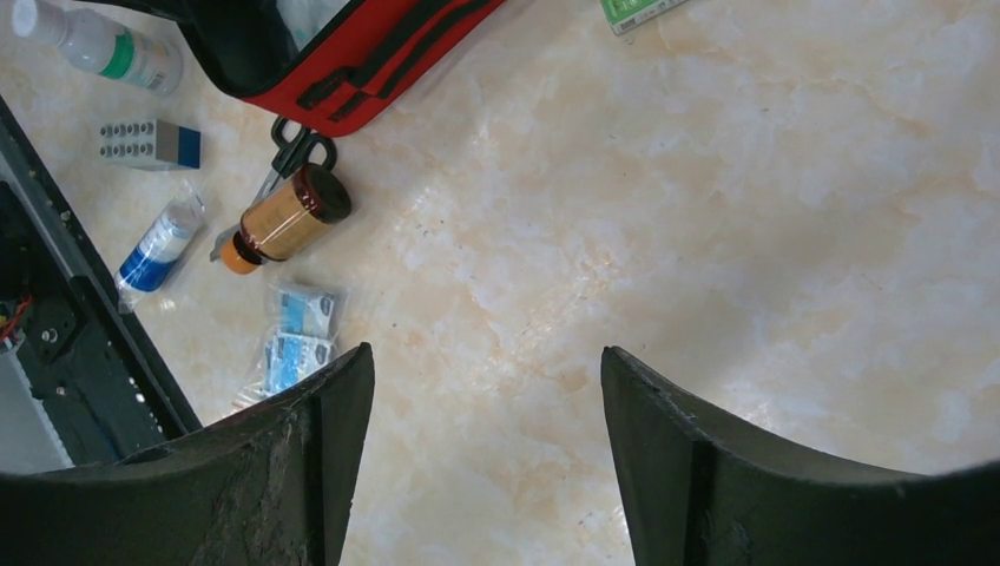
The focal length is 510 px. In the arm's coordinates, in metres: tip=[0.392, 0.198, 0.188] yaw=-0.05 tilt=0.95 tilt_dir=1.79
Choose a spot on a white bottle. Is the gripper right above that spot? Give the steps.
White bottle: pixel (102, 47)
Where the gripper would land: (587, 329)
Error right in the picture ≈ -0.355 m
Error up in the picture ≈ 0.206 m
Picture right, in the arm's axes = (cos(yaw), sin(yaw)) = (cos(-0.05), sin(-0.05)) = (0.999, -0.050)
Picture up, in the arm's axes = (-sin(yaw), cos(yaw)) = (0.050, 0.999)
Move = error right × picture right + error up × picture up = -0.355 × (0.999, -0.050) + 0.206 × (0.050, 0.999) = (-0.344, 0.224) m
Target = tip + move = (0.392, 0.198) + (-0.344, 0.224) = (0.048, 0.422) m
Length of the move = √((-0.344)² + 0.224²) = 0.411 m
Lined up (within 0.02 m)? 0.411 ≥ 0.02, so no
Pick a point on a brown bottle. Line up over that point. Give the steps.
Brown bottle: pixel (293, 217)
Where the gripper would land: (587, 329)
Error right in the picture ≈ -0.191 m
Error up in the picture ≈ 0.072 m
Picture right, in the arm's axes = (cos(yaw), sin(yaw)) = (cos(-0.05), sin(-0.05)) = (0.999, -0.050)
Picture up, in the arm's axes = (-sin(yaw), cos(yaw)) = (0.050, 0.999)
Move = error right × picture right + error up × picture up = -0.191 × (0.999, -0.050) + 0.072 × (0.050, 0.999) = (-0.187, 0.081) m
Target = tip + move = (0.392, 0.198) + (-0.187, 0.081) = (0.205, 0.279) m
Length of the move = √((-0.187)² + 0.081²) = 0.204 m
Lined up before the move (within 0.02 m)? 0.204 ≥ 0.02, so no
